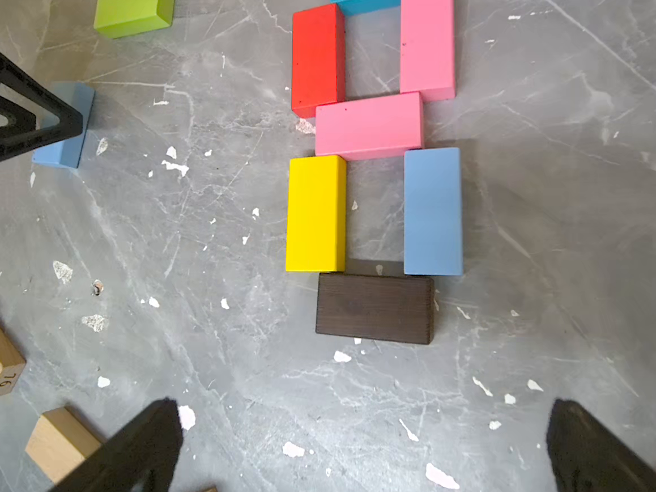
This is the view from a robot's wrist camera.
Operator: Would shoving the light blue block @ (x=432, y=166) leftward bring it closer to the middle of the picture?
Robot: yes
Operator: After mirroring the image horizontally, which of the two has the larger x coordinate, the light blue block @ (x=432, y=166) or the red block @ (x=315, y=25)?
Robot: the red block
